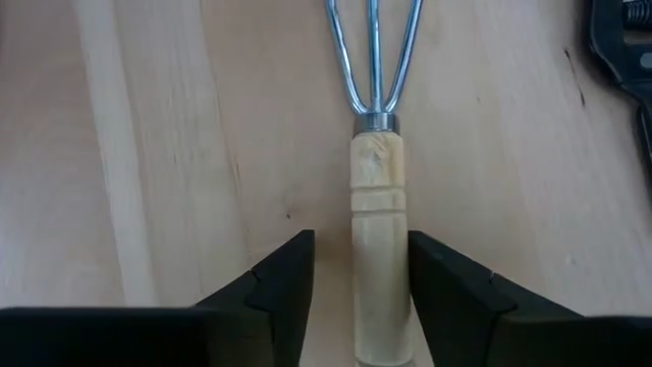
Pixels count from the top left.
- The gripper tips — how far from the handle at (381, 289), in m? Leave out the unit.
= 0.020
